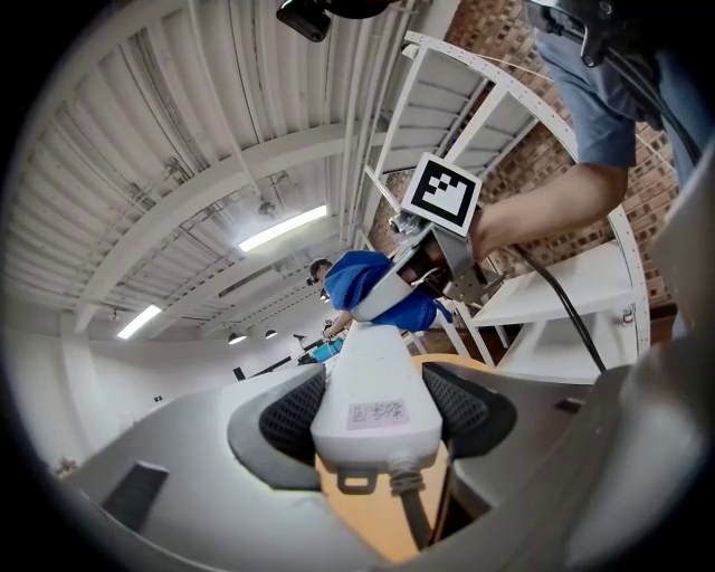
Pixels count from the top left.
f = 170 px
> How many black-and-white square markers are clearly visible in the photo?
One marker.
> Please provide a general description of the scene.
A gripper with dark, textured pads holds a white, elongated device with a cord at its near end, while a blue cloth is held against the far end by another gripper. A person's arm extends from the right beside a black-and-white square marker. The setting is an indoor room with a white ceiling, white shelving and a brick wall.
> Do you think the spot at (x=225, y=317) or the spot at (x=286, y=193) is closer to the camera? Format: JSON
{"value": "spot at (x=286, y=193)"}
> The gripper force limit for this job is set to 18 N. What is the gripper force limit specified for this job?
The specified gripper force limit is 18 N.
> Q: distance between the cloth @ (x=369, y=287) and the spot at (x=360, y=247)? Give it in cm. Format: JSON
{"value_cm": 400}
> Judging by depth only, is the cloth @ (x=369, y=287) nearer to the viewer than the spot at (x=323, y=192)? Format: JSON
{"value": true}
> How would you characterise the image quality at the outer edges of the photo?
The outer edges are strongly distorted and darkened, as is typical of a fisheye lens.
